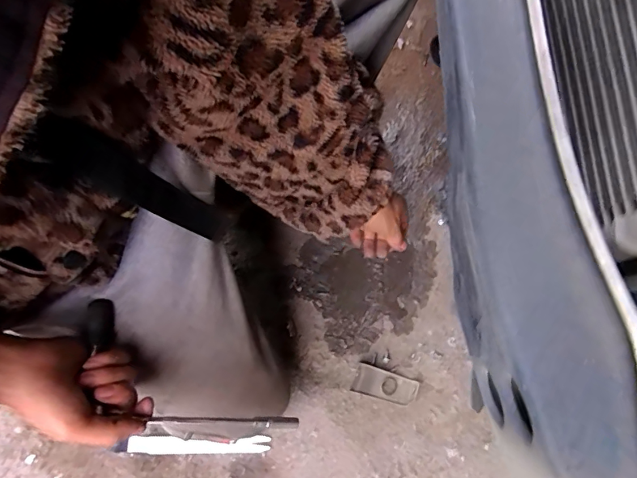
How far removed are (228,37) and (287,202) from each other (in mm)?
249

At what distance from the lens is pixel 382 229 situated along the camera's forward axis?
0.531 meters

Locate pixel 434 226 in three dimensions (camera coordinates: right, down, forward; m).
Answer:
(0.203, -0.021, 0.752)

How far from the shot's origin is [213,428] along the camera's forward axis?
1.940 feet

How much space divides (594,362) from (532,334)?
2.8cm

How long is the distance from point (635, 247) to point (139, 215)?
1.408 ft

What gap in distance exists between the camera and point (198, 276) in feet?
1.665

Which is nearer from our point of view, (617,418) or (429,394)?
(617,418)

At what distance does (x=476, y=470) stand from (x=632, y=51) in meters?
0.635

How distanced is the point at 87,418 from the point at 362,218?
0.316 meters

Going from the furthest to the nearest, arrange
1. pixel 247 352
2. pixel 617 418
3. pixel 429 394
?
pixel 429 394
pixel 247 352
pixel 617 418

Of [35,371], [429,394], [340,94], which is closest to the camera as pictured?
[340,94]

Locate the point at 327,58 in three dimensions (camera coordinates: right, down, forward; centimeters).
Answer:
(0.8, -13.9, 34.7)

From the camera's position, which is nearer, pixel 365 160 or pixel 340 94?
pixel 340 94

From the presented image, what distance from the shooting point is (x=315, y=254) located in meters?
0.763

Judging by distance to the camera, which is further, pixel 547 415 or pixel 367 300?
pixel 367 300

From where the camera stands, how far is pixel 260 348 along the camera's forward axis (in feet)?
1.922

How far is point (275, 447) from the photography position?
0.680m

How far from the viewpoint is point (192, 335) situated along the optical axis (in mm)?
517

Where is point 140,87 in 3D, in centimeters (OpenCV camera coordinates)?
(-12.8, -11.0, 34.2)

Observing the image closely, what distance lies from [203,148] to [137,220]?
141 millimetres

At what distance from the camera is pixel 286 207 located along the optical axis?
506 mm

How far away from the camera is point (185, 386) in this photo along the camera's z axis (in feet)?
1.731
